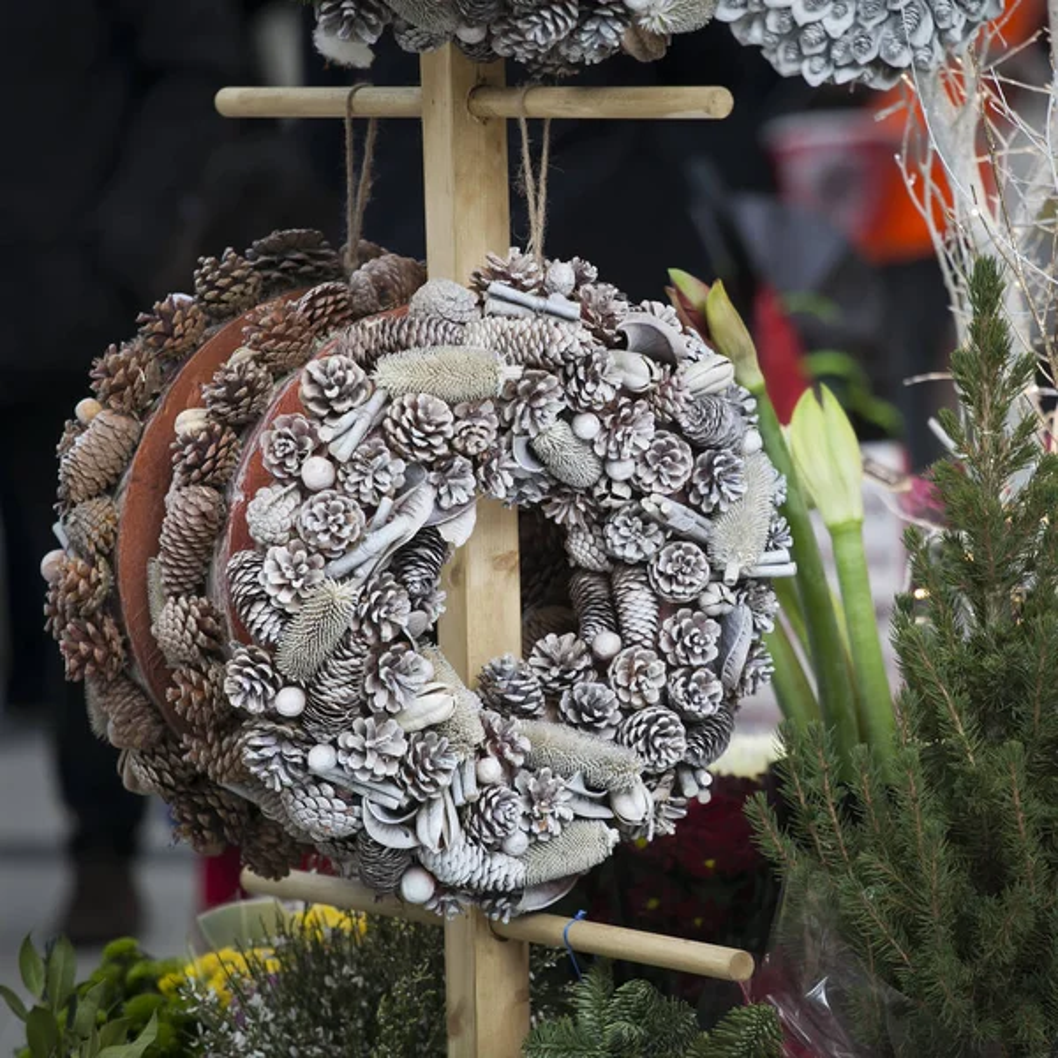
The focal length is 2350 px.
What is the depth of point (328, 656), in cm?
131.3
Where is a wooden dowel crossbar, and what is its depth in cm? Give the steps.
Pixel: (482, 103)
Endpoints: (217, 103), (732, 103)
Size in pixels = 732 − 217 = 515 px
Physical size ≈ 30.6 cm
Distance from the camera = focal length × physical size / size in pixels = 2350 × 30.6 / 515 = 139.6 cm
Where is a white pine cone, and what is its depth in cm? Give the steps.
Pixel: (290, 573)
Endpoints: (279, 607), (302, 542)
Size in pixels = √((302 − 279)² + (607 − 542)²) = 69 px
Physical size ≈ 3.8 cm
Distance from the camera = focal length × physical size / size in pixels = 2350 × 3.8 / 69 = 129.4 cm
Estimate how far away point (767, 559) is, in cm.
142.4
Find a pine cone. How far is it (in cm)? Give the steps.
Pixel: (189, 536)
Endpoints: (177, 593), (200, 485)
Size in pixels = √((200 − 177)² + (593 − 485)²) = 110 px
Physical size ≈ 6.4 cm
Distance from the camera = focal length × physical size / size in pixels = 2350 × 6.4 / 110 = 136.7 cm
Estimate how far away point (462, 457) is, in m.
1.34
